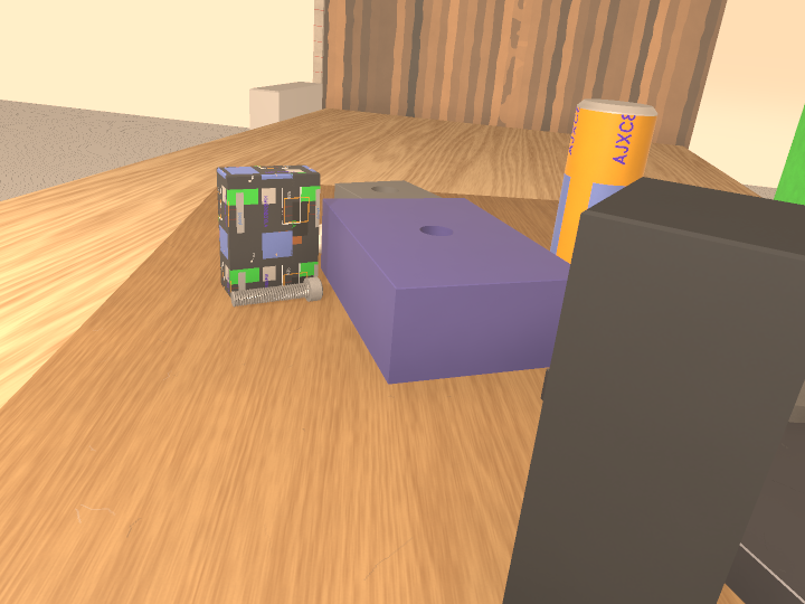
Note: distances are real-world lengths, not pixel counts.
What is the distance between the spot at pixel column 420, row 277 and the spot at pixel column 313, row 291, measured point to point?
About 10.7 cm.
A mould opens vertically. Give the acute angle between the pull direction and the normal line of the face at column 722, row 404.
About 90 degrees.
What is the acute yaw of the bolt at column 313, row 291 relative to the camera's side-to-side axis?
About 29 degrees.
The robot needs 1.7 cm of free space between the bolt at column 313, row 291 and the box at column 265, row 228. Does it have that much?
No.
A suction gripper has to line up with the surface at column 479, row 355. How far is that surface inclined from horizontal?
About 90 degrees.
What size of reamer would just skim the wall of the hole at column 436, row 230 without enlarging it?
About 2.2 cm.
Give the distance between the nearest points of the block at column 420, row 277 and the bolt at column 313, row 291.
About 1.2 cm.
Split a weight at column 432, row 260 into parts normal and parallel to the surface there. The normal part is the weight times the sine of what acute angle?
About 90 degrees.
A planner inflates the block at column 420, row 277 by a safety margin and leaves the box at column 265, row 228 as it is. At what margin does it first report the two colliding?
About 1.0 cm.
